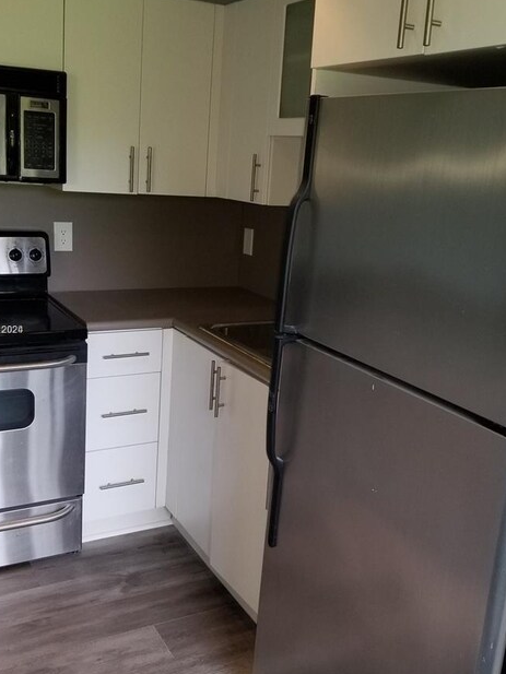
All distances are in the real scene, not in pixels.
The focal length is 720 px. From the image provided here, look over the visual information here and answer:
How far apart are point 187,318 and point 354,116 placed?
4.43 ft

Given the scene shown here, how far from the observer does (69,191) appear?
2.85 m

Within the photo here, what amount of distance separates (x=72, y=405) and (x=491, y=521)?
1666 mm

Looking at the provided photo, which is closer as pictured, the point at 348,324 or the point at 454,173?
the point at 454,173

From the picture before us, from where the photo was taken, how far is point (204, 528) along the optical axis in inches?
101

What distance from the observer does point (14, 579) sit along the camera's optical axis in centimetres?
255

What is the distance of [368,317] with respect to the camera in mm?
1440

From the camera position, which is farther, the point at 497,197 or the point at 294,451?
the point at 294,451

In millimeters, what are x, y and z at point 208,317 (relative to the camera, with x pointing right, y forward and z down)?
(-170, 2720, -74)

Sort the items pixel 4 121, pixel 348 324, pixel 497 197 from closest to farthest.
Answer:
pixel 497 197 → pixel 348 324 → pixel 4 121

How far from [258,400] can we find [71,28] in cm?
151

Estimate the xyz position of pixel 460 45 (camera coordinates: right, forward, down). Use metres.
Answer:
(0.36, 1.27, -0.51)

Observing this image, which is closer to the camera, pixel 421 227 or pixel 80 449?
pixel 421 227

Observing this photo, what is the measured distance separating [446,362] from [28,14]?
2025 mm

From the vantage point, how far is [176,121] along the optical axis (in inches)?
112

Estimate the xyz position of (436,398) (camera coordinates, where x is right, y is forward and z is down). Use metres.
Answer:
(0.33, 1.30, 0.11)

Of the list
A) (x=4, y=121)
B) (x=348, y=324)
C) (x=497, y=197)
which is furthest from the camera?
(x=4, y=121)

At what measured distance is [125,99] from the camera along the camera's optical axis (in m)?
2.72

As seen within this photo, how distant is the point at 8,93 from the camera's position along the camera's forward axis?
2448 millimetres

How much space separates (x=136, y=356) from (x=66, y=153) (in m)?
0.79

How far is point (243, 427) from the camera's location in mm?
2263

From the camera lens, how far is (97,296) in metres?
2.98

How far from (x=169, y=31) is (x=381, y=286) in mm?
1807
